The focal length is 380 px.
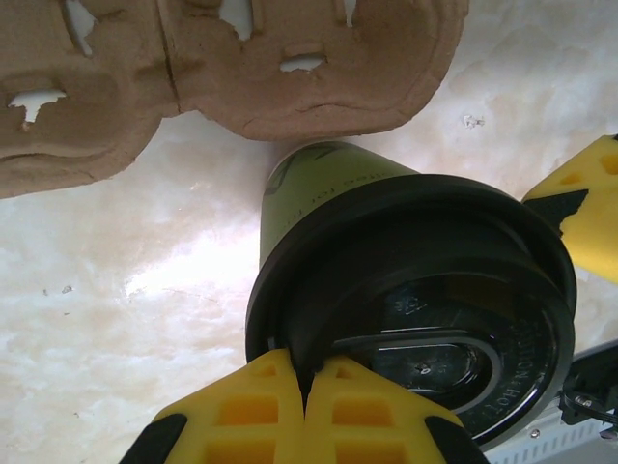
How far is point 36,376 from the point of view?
0.656 ft

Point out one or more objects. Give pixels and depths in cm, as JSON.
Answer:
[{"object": "black lid", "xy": [414, 290], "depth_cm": 8.6}, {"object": "brown pulp cup carrier", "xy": [290, 67], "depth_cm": 17.4}]

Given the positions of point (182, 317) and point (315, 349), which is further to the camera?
point (182, 317)

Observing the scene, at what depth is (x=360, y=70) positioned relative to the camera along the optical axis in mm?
167

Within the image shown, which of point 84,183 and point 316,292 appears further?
point 84,183

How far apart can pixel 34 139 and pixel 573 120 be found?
10.93 inches

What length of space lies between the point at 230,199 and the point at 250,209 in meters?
0.012

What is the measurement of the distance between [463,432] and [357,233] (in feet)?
0.142

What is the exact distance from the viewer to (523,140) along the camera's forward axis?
0.738 ft

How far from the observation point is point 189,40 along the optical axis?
135 millimetres

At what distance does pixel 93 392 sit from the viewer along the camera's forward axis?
0.698ft

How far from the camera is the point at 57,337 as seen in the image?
0.195 meters

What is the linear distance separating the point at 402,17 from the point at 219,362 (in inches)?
7.92

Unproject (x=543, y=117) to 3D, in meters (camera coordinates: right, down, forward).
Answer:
(0.142, -0.070, 0.222)

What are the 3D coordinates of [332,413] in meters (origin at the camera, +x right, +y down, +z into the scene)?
(0.005, 0.031, 0.066)

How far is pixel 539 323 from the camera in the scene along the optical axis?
92 mm

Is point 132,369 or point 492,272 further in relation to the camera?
point 132,369

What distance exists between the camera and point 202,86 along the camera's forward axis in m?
0.137
